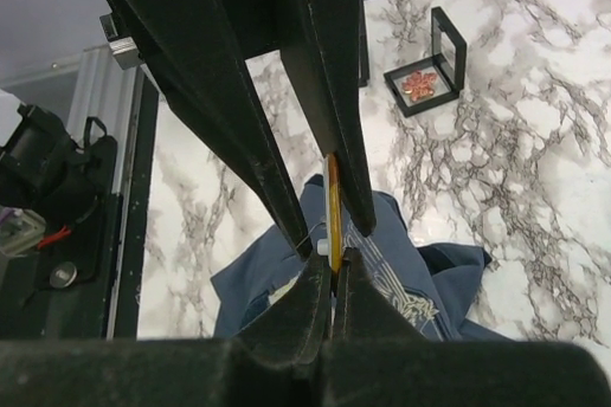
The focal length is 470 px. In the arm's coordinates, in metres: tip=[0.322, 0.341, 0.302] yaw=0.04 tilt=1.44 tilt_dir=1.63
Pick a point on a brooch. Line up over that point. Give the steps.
Brooch: at (333, 207)
Going straight down, the gripper lands at: (339, 259)
Error right in the picture ~ 0.002 m
Error up in the picture ~ 0.006 m
Picture right, in the arm's axes = (cos(yaw), sin(yaw)) = (cos(0.04), sin(0.04)) = (0.999, 0.040)
Picture up, in the arm's axes = (-sin(yaw), cos(yaw)) = (-0.040, 0.999)
Move = error right * picture right + error up * picture up = 0.002 * (0.999, 0.040) + 0.006 * (-0.040, 0.999) = (0.002, 0.006) m
Goal = tip + move = (0.322, 0.341) + (0.002, 0.006) = (0.324, 0.347) m
Length of the move = sqrt(0.002**2 + 0.006**2) = 0.006 m
Already lined up (within 0.02 m)? 0.006 < 0.02, so yes
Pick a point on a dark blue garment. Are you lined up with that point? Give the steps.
Dark blue garment: at (416, 278)
Going straight down, the gripper lands at: (339, 259)
Error right in the picture ~ 0.023 m
Error up in the picture ~ 0.070 m, ignoring height (the point only appears below the landing spot because of the viewpoint)
Picture right, in the arm's axes = (cos(yaw), sin(yaw)) = (cos(0.04), sin(0.04)) = (0.999, 0.040)
Picture up, in the arm's axes = (-sin(yaw), cos(yaw)) = (-0.040, 0.999)
Move = error right * picture right + error up * picture up = 0.023 * (0.999, 0.040) + 0.070 * (-0.040, 0.999) = (0.020, 0.071) m
Goal = tip + move = (0.322, 0.341) + (0.020, 0.071) = (0.342, 0.412) m
Length of the move = sqrt(0.020**2 + 0.071**2) = 0.074 m
Lined up (within 0.02 m)? 0.074 >= 0.02, so no
